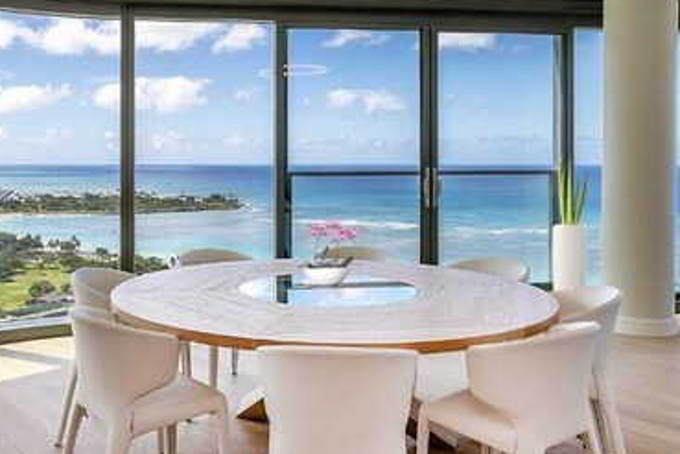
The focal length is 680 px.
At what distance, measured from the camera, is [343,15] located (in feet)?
17.5

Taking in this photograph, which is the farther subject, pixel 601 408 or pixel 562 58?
pixel 562 58

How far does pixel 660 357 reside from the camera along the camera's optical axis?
4.89m

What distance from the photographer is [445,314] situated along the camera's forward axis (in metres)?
2.56

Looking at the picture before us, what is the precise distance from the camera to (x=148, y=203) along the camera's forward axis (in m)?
5.19

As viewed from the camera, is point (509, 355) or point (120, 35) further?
point (120, 35)

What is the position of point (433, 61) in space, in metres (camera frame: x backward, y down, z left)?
(-5.71, -1.37, -0.77)

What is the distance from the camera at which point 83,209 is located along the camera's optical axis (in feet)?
16.4

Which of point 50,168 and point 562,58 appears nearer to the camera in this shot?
point 50,168

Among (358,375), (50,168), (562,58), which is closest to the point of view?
(358,375)

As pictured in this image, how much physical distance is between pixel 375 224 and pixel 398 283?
2.60m

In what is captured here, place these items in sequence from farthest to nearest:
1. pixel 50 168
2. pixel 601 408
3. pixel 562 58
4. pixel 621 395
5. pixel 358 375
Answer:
pixel 562 58, pixel 50 168, pixel 621 395, pixel 601 408, pixel 358 375

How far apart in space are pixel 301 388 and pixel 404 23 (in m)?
4.17

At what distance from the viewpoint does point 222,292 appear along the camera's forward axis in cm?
288

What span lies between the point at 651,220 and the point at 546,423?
356cm

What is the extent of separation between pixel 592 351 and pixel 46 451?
228 centimetres

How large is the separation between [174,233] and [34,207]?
108 cm

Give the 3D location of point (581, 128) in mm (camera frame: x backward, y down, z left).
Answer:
(-6193, -872, -2072)

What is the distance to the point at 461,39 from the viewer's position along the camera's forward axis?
5814 mm

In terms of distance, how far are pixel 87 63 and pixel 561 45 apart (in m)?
3.96

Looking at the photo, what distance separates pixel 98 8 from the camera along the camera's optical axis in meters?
4.80

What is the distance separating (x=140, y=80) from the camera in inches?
200

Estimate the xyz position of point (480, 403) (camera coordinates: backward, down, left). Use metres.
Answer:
(-2.49, 0.60, -0.47)
